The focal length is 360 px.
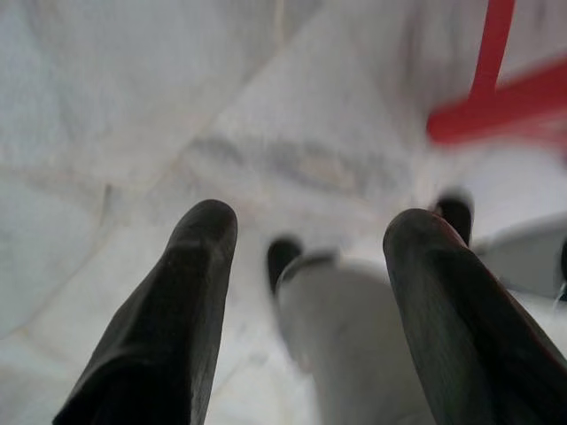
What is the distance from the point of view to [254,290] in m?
0.62

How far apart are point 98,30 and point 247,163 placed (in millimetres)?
311

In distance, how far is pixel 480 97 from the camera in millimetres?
511

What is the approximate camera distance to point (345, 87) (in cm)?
60.9

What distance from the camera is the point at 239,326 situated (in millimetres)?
622

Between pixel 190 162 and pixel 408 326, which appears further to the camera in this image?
pixel 190 162

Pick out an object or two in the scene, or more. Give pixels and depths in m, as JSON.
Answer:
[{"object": "red stool leg", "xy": [492, 53], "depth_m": 0.505}]

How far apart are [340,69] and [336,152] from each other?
0.14 metres

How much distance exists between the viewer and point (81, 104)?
0.57 metres

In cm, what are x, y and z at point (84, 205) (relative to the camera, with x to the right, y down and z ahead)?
(-32.6, -1.2, 58.0)

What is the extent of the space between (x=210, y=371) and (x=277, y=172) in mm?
545

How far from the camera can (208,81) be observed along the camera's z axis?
1.916 ft

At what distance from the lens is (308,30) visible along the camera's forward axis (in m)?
0.59

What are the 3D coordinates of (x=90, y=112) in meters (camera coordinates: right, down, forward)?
(-0.311, -0.160, 0.570)

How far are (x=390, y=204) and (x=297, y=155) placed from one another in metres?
0.19

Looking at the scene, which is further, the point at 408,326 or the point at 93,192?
the point at 93,192

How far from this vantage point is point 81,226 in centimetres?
58.2
